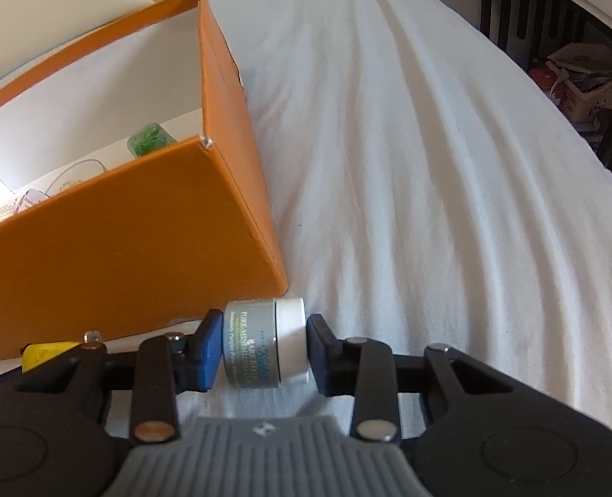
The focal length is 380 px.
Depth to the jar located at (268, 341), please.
The depth is 12.1 cm.
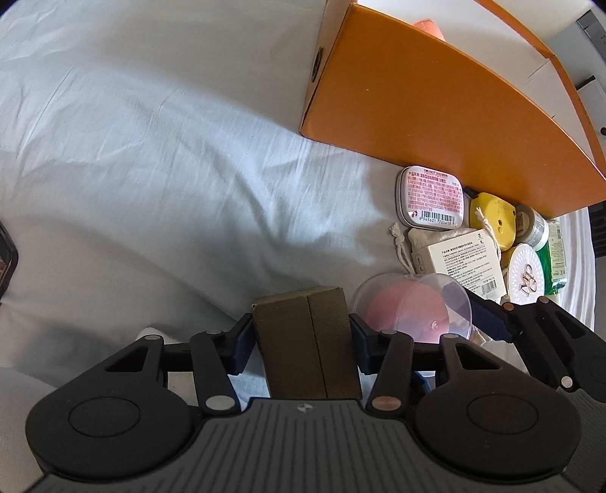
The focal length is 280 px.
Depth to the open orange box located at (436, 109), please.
The depth is 13.2 cm.
